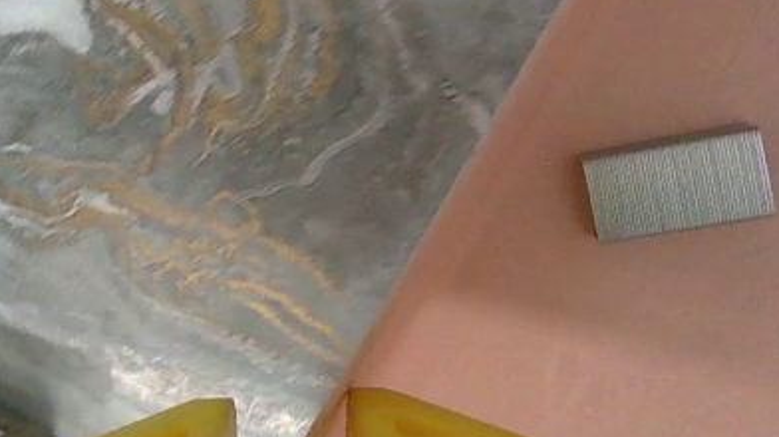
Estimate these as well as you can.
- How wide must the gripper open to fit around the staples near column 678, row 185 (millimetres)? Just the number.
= 13
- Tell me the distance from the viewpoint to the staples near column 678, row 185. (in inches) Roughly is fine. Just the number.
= 4
